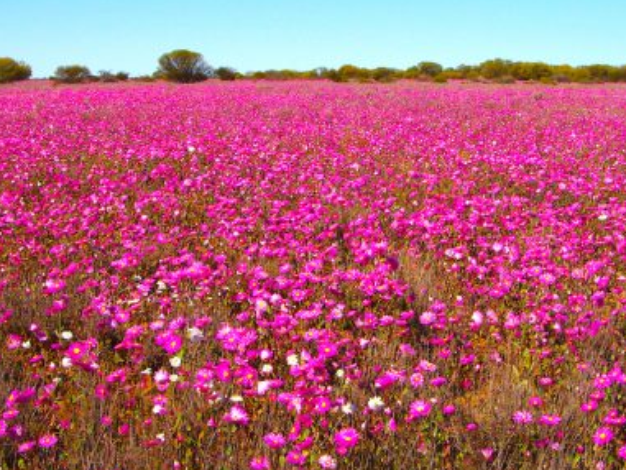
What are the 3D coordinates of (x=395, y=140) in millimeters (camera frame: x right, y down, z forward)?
(1577, -1808, 11421)

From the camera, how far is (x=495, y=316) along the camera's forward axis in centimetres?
405

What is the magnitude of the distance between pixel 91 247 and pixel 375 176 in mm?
3999

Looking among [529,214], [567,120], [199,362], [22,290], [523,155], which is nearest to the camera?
[199,362]

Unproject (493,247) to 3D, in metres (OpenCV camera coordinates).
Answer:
(1.61, 0.11, 5.27)

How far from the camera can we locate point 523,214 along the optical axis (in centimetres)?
649

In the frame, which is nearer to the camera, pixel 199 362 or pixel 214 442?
pixel 214 442

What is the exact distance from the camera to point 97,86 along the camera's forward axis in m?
34.5

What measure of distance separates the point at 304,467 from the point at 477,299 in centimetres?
229

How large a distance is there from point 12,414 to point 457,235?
418cm

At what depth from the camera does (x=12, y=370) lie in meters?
3.55

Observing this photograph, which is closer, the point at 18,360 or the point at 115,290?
the point at 18,360

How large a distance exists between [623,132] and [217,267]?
10907mm

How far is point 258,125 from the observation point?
45.5ft

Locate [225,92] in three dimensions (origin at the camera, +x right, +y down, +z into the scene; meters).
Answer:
(-3.73, -6.14, 26.15)

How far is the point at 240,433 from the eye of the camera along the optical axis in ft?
9.82

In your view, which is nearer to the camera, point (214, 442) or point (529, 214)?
point (214, 442)

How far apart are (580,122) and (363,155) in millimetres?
7593

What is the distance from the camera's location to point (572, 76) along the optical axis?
5325 centimetres

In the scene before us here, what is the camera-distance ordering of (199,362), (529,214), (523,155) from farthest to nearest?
(523,155)
(529,214)
(199,362)

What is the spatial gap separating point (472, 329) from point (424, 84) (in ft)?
113

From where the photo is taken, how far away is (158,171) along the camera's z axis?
336 inches

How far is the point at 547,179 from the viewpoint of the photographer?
7.98 meters
